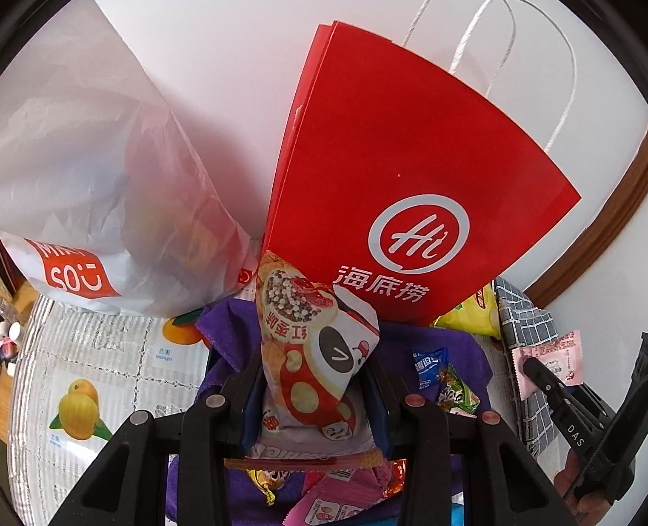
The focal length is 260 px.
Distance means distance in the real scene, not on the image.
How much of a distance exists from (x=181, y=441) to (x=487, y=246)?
240 mm

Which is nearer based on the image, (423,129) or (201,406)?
(201,406)

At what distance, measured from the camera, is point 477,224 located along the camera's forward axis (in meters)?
0.178

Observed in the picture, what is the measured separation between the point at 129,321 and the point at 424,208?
0.956 ft

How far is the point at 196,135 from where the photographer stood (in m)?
0.221

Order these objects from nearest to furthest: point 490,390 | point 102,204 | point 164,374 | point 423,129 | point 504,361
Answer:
1. point 102,204
2. point 423,129
3. point 164,374
4. point 490,390
5. point 504,361

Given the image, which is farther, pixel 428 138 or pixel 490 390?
pixel 490 390

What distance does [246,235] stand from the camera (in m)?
0.294

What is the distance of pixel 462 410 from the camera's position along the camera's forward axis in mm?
211

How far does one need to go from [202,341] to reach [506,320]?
0.440 m

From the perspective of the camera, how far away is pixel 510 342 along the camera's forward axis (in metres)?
0.333

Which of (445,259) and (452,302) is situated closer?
(445,259)

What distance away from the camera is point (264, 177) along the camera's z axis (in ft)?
0.899

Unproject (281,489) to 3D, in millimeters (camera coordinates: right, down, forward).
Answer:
(-34, 193, 159)

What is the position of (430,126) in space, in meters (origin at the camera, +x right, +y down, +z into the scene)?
(0.059, -0.077, 0.123)

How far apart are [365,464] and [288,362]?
0.203 ft

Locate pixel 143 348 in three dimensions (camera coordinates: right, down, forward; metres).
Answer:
(-0.178, 0.081, 0.202)

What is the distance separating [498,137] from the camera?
0.395 feet

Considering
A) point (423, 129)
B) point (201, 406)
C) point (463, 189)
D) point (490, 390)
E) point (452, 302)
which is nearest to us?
point (201, 406)

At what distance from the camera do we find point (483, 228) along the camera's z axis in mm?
179

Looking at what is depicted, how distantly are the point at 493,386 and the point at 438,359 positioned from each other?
144mm

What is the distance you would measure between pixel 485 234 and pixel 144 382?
1.081 ft

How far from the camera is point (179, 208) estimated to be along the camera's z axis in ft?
0.525
